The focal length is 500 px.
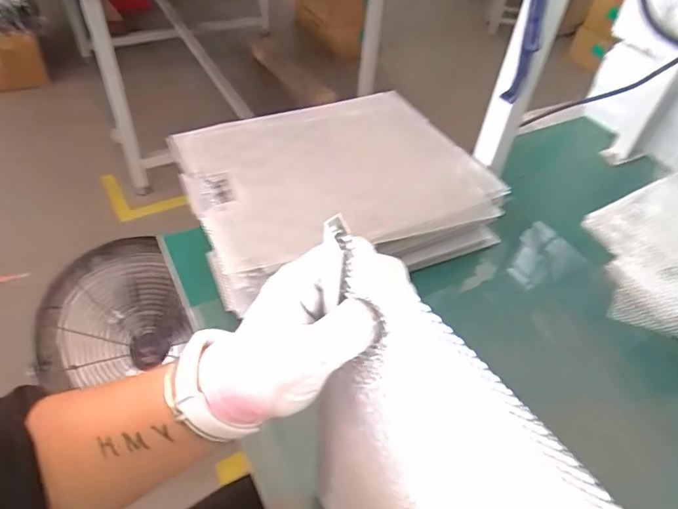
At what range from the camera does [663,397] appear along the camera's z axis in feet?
2.178

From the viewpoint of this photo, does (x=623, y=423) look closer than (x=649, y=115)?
Yes

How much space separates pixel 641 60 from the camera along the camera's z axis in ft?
2.699

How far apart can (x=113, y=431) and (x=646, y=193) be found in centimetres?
59.8

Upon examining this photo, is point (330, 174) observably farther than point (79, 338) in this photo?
No

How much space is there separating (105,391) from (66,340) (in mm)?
782

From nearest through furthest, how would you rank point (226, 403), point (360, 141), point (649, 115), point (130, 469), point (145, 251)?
point (226, 403) < point (130, 469) < point (360, 141) < point (649, 115) < point (145, 251)

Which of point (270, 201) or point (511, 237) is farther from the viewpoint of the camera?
point (511, 237)

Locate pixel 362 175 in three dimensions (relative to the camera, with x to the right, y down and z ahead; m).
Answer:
(0.031, -0.101, 0.644)

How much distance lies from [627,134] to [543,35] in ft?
1.266

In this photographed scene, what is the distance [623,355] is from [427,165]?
1.249ft

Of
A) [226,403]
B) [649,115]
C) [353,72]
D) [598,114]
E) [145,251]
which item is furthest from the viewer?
[353,72]

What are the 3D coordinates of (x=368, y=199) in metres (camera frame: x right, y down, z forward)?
(0.036, -0.068, 0.619)

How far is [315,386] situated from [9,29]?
5.481 ft

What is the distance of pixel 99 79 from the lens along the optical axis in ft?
8.158

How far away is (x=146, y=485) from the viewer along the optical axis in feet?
1.099

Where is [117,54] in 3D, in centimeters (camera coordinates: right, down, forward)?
(-110.0, -99.5, 250.4)

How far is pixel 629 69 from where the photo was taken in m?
0.834

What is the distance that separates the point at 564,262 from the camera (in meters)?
1.037

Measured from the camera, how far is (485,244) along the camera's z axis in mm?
670

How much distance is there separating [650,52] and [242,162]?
0.684 metres

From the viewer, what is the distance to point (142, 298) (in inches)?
42.33

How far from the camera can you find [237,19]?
98.25 inches
